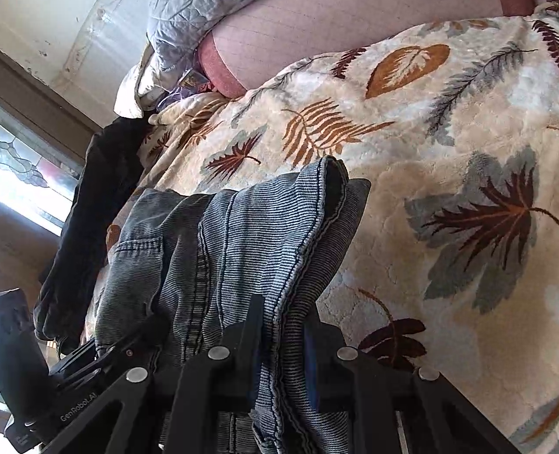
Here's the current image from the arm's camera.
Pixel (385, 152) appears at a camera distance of 237 mm.
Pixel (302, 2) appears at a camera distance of 384 mm.
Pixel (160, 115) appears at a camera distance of 688 mm.
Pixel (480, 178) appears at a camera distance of 188 mm.
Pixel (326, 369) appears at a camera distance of 73 mm.
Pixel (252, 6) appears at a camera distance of 426 mm.
